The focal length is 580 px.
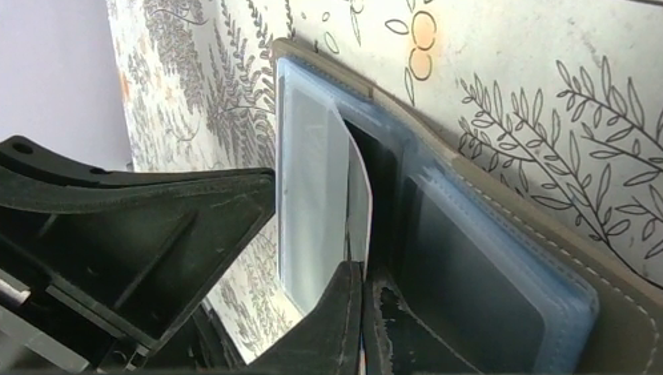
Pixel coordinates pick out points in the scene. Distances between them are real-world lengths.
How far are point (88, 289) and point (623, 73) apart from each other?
7.71 inches

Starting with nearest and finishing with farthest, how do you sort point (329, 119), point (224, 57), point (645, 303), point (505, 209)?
point (645, 303), point (505, 209), point (329, 119), point (224, 57)

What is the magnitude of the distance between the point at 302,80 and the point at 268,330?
0.534 ft

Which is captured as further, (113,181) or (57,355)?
(113,181)

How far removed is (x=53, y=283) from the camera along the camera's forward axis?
0.713ft

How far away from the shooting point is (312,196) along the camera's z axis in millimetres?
200

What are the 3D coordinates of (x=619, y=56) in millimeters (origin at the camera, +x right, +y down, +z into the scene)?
(47, -21, 90)

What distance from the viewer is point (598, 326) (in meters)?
0.098

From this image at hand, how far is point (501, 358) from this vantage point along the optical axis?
118mm

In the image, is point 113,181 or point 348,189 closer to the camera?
point 348,189

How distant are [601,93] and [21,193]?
0.199 meters

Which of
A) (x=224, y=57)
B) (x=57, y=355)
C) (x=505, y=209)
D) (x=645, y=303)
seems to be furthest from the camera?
(x=224, y=57)

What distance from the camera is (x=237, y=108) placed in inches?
10.73

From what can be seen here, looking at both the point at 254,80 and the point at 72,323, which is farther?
the point at 254,80

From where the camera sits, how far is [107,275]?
8.82 inches

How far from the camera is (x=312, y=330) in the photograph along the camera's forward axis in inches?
3.83

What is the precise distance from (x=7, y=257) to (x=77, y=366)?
4.7 cm

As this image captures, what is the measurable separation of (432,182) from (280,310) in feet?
0.551

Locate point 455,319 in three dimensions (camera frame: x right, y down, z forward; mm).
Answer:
(29, 31, 132)

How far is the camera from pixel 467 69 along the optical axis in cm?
12.4

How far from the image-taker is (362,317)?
0.106 m

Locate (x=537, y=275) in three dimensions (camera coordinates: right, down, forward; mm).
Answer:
(39, 17, 105)
